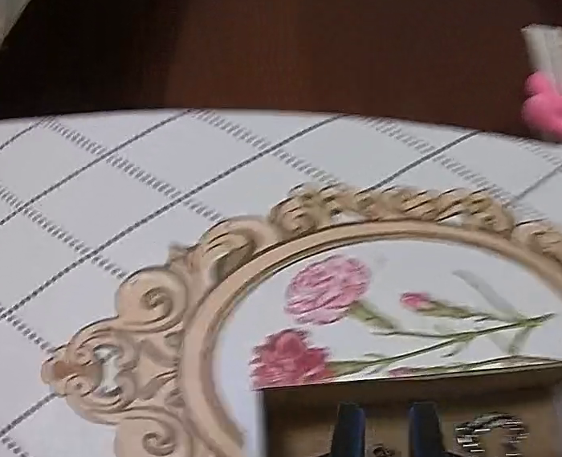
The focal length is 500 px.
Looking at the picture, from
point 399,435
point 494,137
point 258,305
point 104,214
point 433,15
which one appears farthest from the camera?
point 433,15

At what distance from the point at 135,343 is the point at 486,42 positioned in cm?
111.3

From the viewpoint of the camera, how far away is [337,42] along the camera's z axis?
3.298 feet

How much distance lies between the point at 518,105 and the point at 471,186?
32.00 inches

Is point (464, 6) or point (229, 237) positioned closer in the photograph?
point (229, 237)

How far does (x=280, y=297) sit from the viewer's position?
271mm

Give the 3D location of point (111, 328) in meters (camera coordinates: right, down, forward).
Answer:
(-0.095, 0.052, 0.258)

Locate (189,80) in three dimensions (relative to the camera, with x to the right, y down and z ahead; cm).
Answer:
(-18.5, -28.8, 92.8)

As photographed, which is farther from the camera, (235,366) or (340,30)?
(340,30)

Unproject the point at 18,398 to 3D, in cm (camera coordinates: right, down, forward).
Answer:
(-15.1, 8.7, 23.7)

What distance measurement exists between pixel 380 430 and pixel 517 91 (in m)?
0.995

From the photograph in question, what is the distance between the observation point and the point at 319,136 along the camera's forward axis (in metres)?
0.322

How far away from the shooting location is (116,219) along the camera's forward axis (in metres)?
0.288

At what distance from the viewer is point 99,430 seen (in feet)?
0.764

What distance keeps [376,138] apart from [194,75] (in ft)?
2.292

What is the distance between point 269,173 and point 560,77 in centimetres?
65.7

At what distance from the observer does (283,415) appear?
9.34 inches

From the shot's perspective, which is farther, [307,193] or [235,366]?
[307,193]

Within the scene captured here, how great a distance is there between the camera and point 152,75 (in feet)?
3.052

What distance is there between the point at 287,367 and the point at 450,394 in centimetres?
8.6

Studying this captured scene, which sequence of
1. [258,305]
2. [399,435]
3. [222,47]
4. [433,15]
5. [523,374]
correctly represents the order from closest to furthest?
[523,374] → [399,435] → [258,305] → [222,47] → [433,15]

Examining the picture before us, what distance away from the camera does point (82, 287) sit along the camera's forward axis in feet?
0.879

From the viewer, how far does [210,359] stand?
0.254 m
